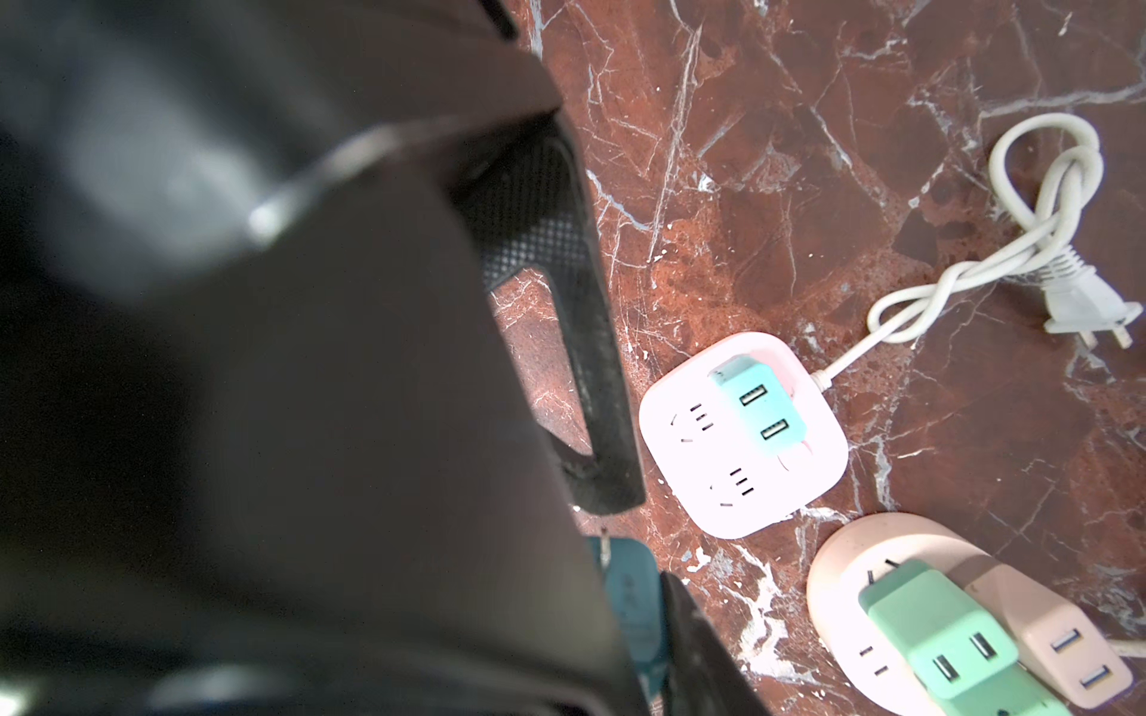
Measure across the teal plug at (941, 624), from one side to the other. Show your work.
Real size ≈ 4.0 cm
Edge pixels: (903, 655), (972, 599)
Size in the image = √((972 - 903)² + (655 - 599)²) = 89 px
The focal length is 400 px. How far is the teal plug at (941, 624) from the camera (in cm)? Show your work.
Depth = focal length × real size / size in the image = 400 × 4.0 / 89 = 18.0 cm
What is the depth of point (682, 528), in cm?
27.4
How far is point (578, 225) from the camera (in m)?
0.07
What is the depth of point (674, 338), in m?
0.27
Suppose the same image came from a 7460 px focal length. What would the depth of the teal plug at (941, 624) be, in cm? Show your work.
Depth = focal length × real size / size in the image = 7460 × 4.0 / 89 = 335.3 cm
